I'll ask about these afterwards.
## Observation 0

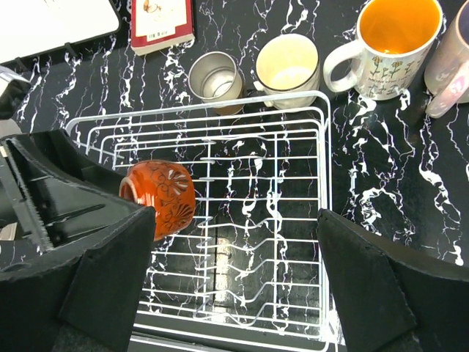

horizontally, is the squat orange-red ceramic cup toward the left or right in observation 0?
left

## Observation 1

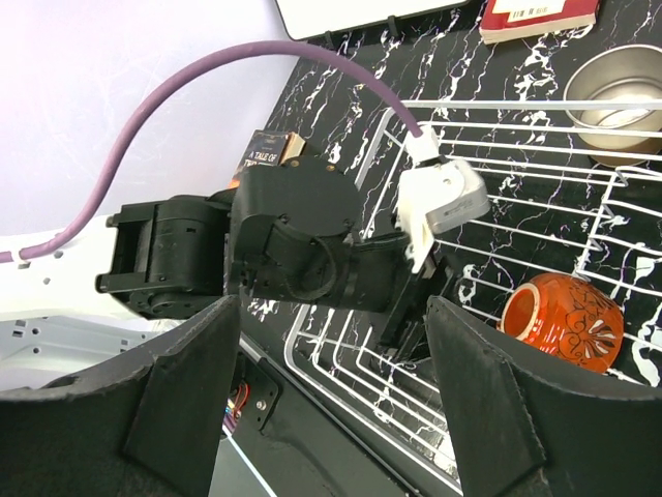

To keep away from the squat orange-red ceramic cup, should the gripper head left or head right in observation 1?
left

